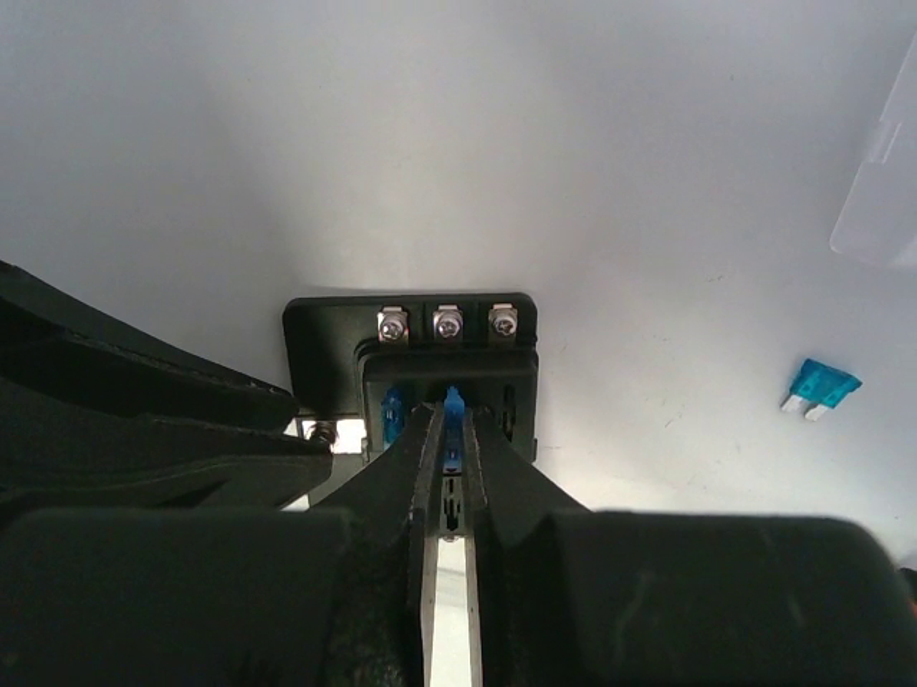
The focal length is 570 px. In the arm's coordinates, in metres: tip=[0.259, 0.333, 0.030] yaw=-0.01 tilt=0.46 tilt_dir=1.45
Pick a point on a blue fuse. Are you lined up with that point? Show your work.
Blue fuse: pixel (820, 385)
Spot straight below the gripper: (440, 375)
Offset right in the picture ≈ 0.119 m
Offset up in the picture ≈ -0.006 m
Picture right, in the arm's axes = (cos(yaw), sin(yaw)) = (cos(-0.01), sin(-0.01)) = (1.000, -0.010)
Picture up, in the arm's axes = (-sin(yaw), cos(yaw)) = (0.010, 1.000)
Move = offset right * picture right + offset up * picture up = 0.119 * (1.000, -0.010) + (-0.006) * (0.010, 1.000) = (0.119, -0.007) m
Target = tip + move = (0.259, 0.333) + (0.119, -0.007) = (0.378, 0.326) m
Length of the move = sqrt(0.119^2 + (-0.007)^2) = 0.119 m
Lined up (within 0.02 m)? 0.119 >= 0.02, so no
